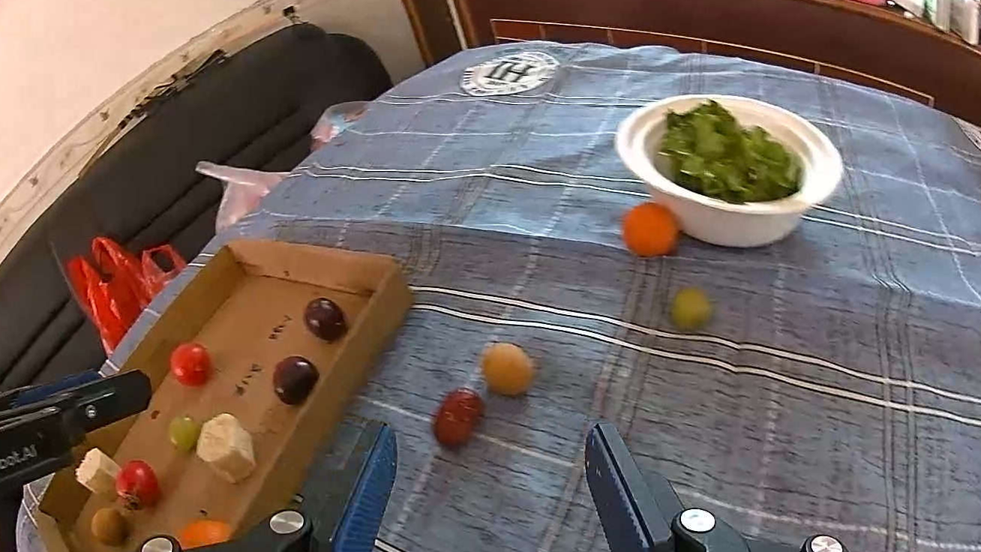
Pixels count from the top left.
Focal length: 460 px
If a reach ended at the orange fruit located at (648, 229) instead of the green grape located at (181, 432), which way must the arm go to fix it, right or left?

left

If the photo were flipped upside down, which of the tan round fruit located at (506, 364) or the orange fruit located at (648, 229) would end up nearer the bottom edge?

the orange fruit

Which way does the tan round fruit located at (506, 364) slide in the picture if it's pulled away from the green grape located at (181, 432), right or left?

right

If your eyes travel up the frame, which of the green grape located at (181, 432) or the orange fruit located at (648, 229) is the final one they meet?

the orange fruit

